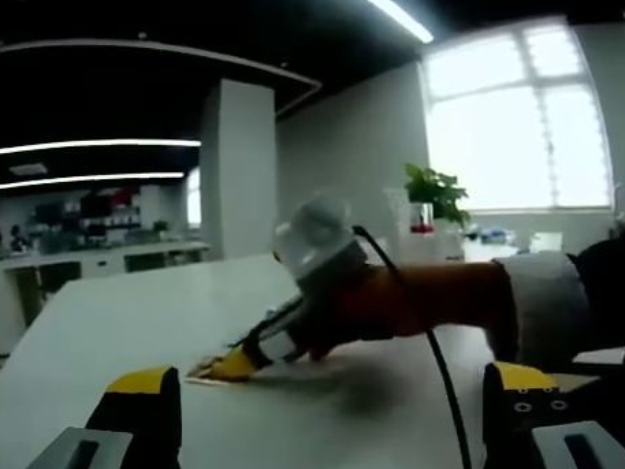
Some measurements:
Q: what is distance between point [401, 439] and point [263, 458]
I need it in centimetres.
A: 9.4 centimetres or so.
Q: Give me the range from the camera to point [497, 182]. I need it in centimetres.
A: It's 216.1 centimetres away.
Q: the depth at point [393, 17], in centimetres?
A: The camera is 181.7 centimetres from point [393, 17].
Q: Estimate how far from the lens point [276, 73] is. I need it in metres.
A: Point [276, 73] sits about 2.911 metres away.
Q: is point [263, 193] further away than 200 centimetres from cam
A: yes
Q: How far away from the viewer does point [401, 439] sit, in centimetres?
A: Looks like 15.6 centimetres.
